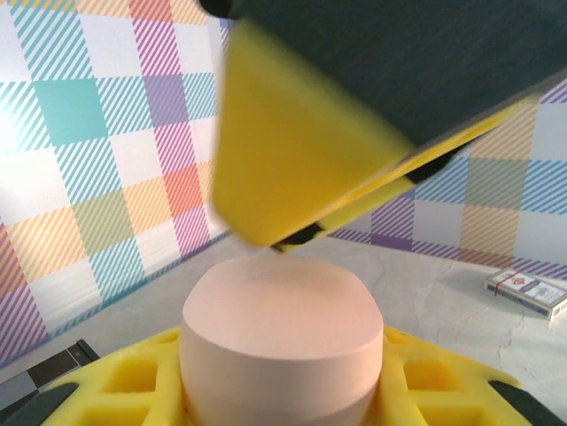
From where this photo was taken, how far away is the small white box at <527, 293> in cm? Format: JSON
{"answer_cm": 46.9}
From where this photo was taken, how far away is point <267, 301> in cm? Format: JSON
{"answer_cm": 7.3}
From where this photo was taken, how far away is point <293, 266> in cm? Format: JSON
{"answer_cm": 9.1}
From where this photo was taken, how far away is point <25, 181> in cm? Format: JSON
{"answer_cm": 47.0}
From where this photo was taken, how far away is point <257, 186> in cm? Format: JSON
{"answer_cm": 6.5}
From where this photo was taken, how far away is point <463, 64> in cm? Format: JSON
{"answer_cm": 4.7}
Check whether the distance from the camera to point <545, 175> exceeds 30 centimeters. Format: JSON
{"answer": true}
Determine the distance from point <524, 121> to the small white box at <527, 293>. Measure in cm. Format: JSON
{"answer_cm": 27.5}
